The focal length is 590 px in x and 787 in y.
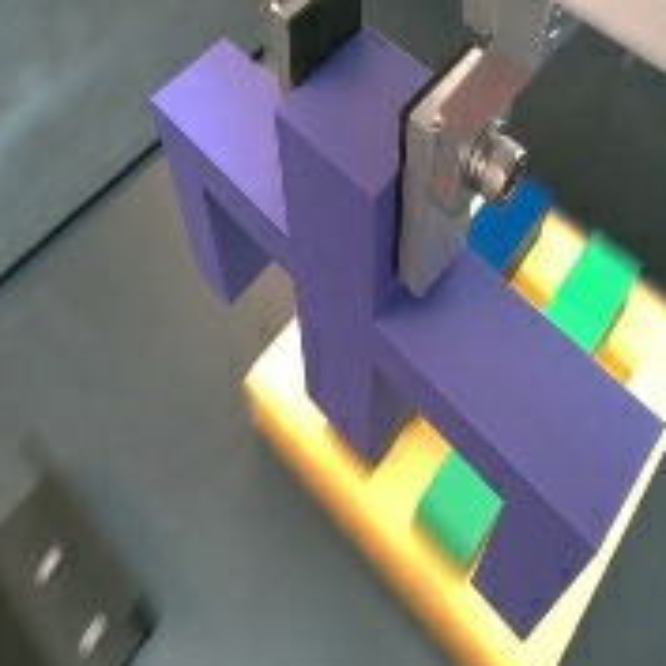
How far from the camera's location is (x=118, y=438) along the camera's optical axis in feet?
1.440

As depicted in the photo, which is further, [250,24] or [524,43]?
[250,24]

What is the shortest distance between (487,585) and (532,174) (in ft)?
1.363

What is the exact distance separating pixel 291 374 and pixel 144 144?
0.264m

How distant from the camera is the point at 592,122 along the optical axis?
1.550 feet

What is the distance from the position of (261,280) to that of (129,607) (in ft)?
0.729

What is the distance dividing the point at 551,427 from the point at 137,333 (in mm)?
403

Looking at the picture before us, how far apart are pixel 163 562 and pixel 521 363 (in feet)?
1.073

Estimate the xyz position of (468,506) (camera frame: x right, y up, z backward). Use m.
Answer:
(0.077, -0.073, -0.331)

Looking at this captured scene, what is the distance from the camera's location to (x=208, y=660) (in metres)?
0.375

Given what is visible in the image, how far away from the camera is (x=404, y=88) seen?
0.132m

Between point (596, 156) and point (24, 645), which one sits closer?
point (24, 645)

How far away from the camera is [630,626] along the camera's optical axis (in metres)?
0.379

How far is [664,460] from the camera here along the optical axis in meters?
0.425

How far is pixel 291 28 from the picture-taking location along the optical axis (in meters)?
0.126

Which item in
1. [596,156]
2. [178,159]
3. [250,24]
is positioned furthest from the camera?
[250,24]

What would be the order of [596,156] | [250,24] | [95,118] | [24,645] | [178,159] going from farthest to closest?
[250,24] > [95,118] > [596,156] > [24,645] > [178,159]

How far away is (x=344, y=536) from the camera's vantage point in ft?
1.334

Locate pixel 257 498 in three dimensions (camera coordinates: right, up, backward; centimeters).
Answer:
(-5.3, -8.8, -41.9)

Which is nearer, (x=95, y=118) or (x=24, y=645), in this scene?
(x=24, y=645)

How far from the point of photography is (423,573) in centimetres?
34.3

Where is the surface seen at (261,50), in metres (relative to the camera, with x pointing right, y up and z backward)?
(-0.075, 0.222, -0.613)

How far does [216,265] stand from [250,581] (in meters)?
0.226
